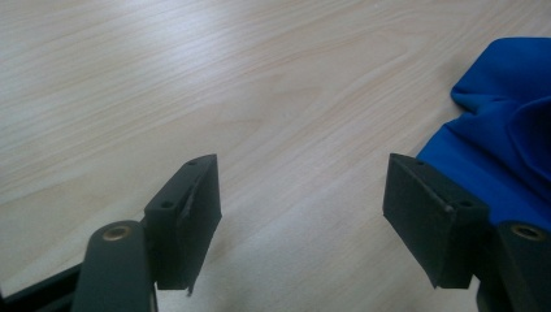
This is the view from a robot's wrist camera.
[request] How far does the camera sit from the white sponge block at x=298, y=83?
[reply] This photo doesn't show any white sponge block.
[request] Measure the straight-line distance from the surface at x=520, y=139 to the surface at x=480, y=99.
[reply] 3.2 cm
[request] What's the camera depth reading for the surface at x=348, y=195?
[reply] 13.1 cm
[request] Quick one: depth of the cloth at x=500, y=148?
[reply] 12.8 cm
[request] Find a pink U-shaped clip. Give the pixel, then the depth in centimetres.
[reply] I can't find the pink U-shaped clip in this picture.
